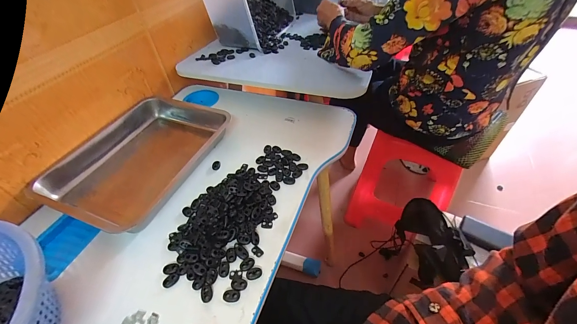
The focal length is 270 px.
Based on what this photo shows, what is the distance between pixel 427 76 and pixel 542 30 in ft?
0.705

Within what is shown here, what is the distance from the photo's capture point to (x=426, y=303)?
0.351 m

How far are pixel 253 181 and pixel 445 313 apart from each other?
33.8 centimetres

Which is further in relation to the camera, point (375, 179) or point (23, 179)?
point (375, 179)

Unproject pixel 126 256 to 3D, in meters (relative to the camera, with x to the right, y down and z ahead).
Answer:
(-0.247, 0.146, 0.408)

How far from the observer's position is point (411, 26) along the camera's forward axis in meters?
0.518

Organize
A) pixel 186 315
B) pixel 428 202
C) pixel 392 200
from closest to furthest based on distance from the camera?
1. pixel 186 315
2. pixel 428 202
3. pixel 392 200

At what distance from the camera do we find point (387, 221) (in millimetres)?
1068

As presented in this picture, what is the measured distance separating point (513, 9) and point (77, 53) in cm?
88.0

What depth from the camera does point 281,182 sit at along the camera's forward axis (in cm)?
48.4

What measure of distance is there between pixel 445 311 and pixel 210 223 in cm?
33.7

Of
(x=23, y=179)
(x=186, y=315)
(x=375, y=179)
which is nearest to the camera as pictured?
(x=186, y=315)

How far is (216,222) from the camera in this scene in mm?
408

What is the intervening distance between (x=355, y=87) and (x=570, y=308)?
52.8cm

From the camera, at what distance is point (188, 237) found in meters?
0.404

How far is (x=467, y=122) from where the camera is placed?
0.681m

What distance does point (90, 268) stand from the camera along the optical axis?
0.397 meters

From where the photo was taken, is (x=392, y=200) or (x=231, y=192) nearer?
(x=231, y=192)

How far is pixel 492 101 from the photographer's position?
0.665m

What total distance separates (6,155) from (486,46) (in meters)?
0.893

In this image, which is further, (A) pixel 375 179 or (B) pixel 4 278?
(A) pixel 375 179

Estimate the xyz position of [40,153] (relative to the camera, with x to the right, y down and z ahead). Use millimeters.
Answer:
(-431, -14, 463)

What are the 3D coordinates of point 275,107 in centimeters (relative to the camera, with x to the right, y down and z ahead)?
(-3.4, -14.4, 69.8)
